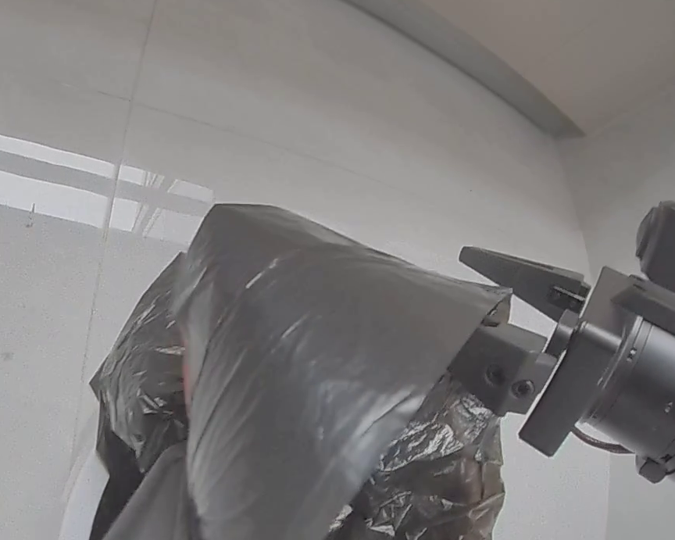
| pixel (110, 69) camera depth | 0.41 m |
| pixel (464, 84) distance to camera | 1.00 m |
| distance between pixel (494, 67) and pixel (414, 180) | 0.52 m |
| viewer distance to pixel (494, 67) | 0.98 m |
